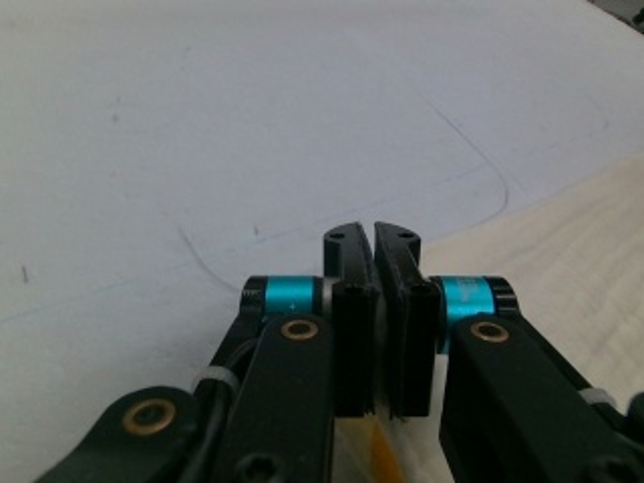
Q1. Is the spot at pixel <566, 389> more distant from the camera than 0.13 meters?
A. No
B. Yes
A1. A. No

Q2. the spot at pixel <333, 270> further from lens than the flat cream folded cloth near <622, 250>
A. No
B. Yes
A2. A. No

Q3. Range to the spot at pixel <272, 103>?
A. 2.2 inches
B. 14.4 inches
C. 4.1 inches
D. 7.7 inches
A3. D. 7.7 inches

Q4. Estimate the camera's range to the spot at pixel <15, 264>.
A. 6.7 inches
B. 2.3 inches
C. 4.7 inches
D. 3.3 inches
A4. C. 4.7 inches

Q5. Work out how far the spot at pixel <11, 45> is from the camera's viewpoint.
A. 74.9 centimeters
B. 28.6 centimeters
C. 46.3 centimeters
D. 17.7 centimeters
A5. D. 17.7 centimeters

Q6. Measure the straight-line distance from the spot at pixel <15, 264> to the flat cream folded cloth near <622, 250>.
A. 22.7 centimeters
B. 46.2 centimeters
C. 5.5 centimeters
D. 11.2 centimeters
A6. A. 22.7 centimeters

